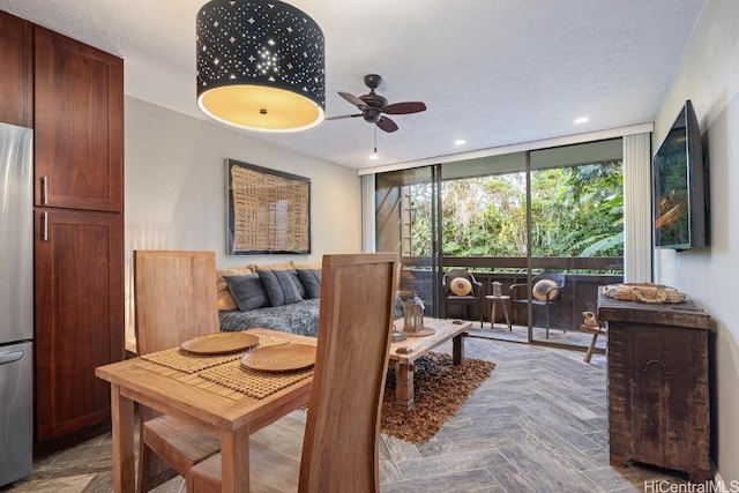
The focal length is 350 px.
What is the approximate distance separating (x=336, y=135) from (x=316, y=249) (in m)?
1.71

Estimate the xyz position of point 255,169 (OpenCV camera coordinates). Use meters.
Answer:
(-1.33, -0.91, 4.15)

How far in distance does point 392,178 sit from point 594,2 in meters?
3.95

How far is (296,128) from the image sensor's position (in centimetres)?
175

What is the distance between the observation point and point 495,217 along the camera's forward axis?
5734 mm

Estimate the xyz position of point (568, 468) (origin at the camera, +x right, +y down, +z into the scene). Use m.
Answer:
(1.07, 1.19, 1.90)

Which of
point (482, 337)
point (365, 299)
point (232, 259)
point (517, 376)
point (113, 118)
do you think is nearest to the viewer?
point (365, 299)

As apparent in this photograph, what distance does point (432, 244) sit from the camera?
5.40 meters

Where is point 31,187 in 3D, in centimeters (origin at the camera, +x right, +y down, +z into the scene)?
(-190, -33, 200)

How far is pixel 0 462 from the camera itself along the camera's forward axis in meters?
1.77

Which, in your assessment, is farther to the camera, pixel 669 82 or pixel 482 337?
pixel 482 337

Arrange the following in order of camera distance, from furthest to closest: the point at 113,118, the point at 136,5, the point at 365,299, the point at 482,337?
the point at 482,337 → the point at 113,118 → the point at 136,5 → the point at 365,299

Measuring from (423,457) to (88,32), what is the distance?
323cm

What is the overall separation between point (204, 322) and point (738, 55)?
275 cm

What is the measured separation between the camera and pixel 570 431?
7.47 feet

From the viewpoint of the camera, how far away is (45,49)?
6.92 ft

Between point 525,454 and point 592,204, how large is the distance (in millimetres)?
3305

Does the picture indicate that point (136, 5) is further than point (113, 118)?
No

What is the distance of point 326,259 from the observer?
0.88m

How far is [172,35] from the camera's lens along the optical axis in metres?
2.18

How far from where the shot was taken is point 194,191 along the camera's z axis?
11.7 feet

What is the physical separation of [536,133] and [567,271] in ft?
5.68

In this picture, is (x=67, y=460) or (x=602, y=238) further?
(x=602, y=238)
